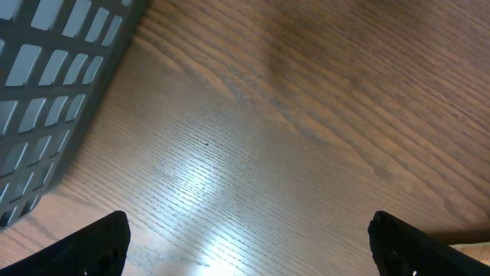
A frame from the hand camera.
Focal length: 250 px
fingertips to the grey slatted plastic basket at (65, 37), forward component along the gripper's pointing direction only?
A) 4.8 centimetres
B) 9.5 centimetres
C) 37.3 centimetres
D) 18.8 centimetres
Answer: B
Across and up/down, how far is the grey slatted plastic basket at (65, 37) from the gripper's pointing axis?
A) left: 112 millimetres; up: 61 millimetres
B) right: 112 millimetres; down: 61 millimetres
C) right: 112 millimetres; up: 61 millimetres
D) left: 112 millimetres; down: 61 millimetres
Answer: A
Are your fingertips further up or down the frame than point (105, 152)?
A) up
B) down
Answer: B
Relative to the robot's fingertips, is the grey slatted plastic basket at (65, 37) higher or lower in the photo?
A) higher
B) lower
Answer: A
